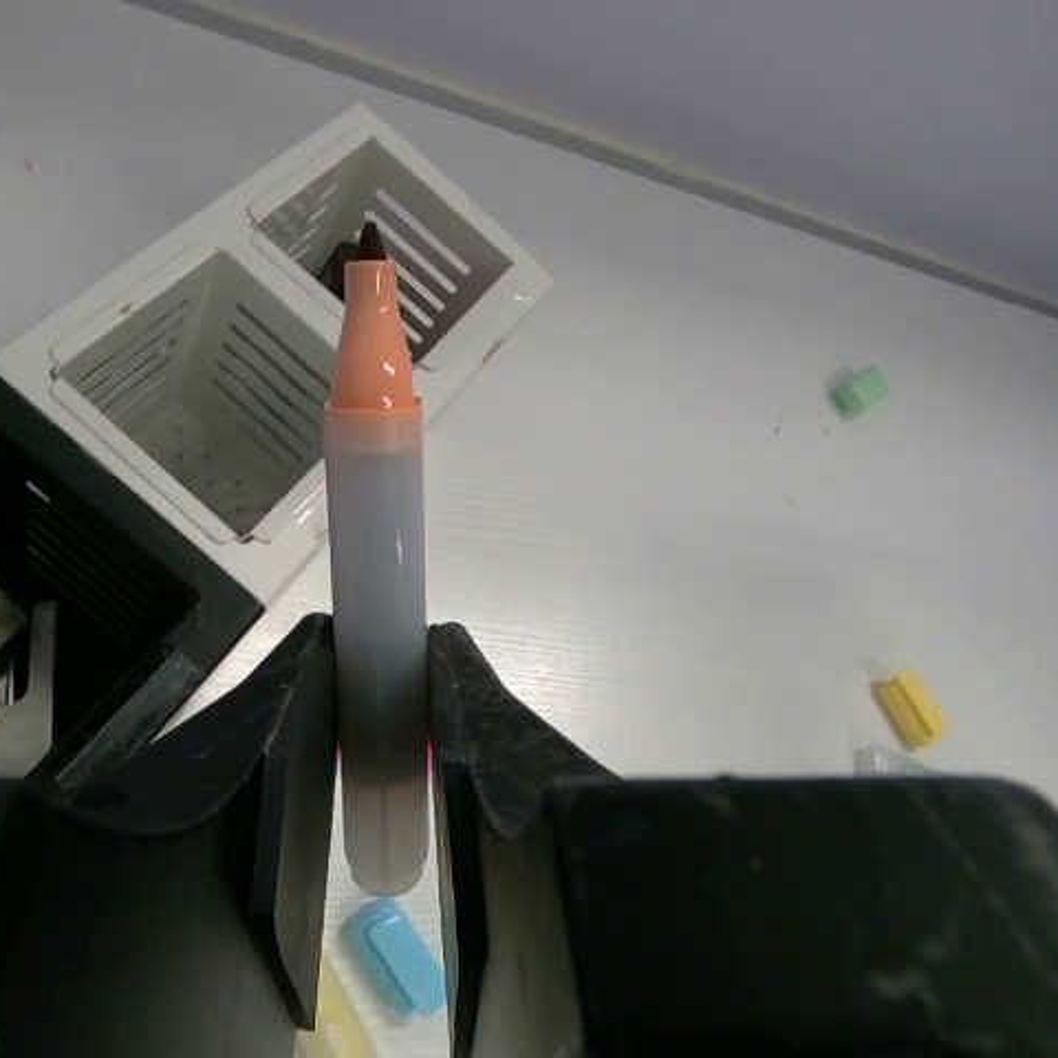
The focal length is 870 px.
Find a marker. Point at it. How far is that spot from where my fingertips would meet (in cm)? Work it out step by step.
Where the fingertips would meet: at (384, 635), depth ≈ 14.9 cm
Marker: at (375, 408), depth ≈ 11.6 cm
Forward = object depth - fingertip depth = 11.6 - 14.9 = -3.3 cm
Right of the fingertips ≈ 0.0 cm
Down from the fingertips ≈ -3.4 cm
Straight-line distance = √(forward² + right² + down²) = √((-3.3)² + 0.0² + (-3.4)²) = 4.7 cm
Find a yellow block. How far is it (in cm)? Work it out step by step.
Pixel: (904, 695)
Opposite edges: (893, 679), (930, 742)
Size in the image = √((930 - 893)² + (742 - 679)²) = 73 px
Real size ≈ 4.0 cm
Distance = focal length · real size / size in the image = 870 · 4.0 / 73 = 47.7 cm
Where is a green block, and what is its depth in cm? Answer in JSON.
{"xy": [856, 395], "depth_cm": 58.5}
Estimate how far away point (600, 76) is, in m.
0.586
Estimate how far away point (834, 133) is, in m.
0.632
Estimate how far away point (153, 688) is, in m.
0.223
